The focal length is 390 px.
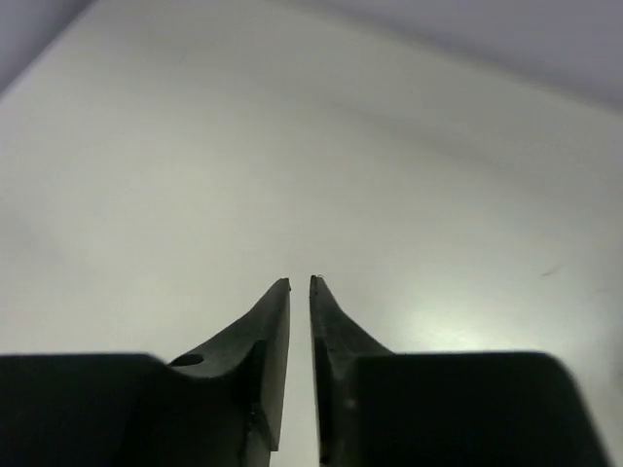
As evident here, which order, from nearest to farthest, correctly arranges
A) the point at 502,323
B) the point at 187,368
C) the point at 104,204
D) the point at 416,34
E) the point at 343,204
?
the point at 187,368 → the point at 502,323 → the point at 343,204 → the point at 104,204 → the point at 416,34

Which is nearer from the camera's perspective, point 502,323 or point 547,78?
point 502,323

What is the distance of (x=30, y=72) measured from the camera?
49.0 cm

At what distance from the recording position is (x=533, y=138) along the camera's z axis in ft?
1.267

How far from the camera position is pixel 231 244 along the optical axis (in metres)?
0.374

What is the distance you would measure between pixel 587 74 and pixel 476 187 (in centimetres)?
16.6

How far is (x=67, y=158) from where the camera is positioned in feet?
1.421

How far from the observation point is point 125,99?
457 millimetres

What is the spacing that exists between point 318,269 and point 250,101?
0.709ft

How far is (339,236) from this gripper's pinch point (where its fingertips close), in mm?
220

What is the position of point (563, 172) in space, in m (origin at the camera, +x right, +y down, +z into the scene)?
(0.242, -0.062, 0.369)

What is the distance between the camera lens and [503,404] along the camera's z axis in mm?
31

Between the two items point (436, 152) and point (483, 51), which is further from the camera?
point (483, 51)

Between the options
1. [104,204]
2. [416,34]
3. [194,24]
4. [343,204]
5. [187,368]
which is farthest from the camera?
[194,24]

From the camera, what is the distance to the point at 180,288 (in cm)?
36.2

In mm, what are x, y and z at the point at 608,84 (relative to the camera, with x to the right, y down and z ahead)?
(296, -152, 381)

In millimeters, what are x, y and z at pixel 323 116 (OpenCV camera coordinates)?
(11, -131, 421)

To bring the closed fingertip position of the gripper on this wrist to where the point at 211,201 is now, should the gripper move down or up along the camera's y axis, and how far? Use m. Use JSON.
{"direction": "up", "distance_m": 0.054}

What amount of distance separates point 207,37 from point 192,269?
1.010 ft

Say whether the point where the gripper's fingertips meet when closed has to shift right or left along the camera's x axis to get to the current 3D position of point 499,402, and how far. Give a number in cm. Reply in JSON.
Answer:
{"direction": "right", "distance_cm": 2.0}

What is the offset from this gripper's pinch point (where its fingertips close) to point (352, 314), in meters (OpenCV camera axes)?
(0.040, 0.050, 0.189)

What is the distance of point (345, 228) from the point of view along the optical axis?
36.9cm

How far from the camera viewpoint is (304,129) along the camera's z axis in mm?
417

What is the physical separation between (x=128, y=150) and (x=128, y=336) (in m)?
0.207

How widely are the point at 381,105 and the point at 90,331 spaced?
0.370 m

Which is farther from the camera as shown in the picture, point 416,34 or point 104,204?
point 416,34

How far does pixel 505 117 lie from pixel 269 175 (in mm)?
254
